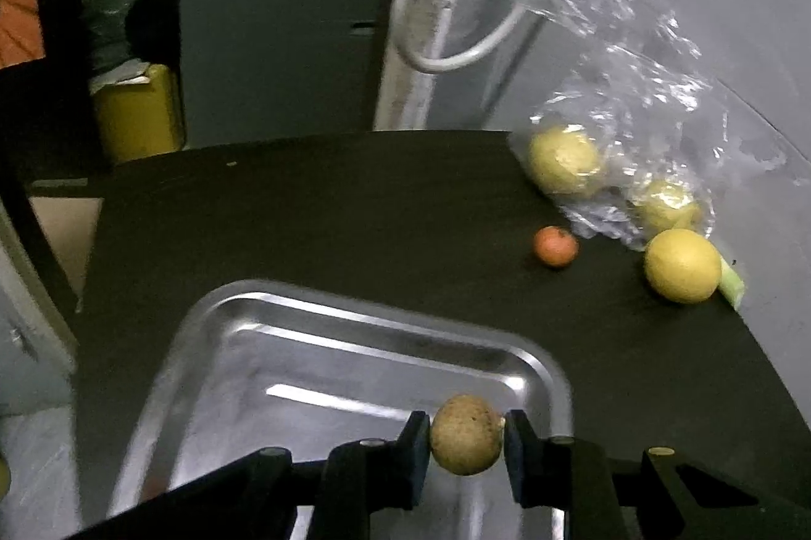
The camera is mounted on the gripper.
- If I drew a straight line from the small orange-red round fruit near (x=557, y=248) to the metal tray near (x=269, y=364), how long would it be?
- Just about 19.7cm.
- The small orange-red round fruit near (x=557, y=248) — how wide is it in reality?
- 3.0cm, roughly.
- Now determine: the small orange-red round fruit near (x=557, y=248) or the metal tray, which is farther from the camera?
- The small orange-red round fruit is the farther one.
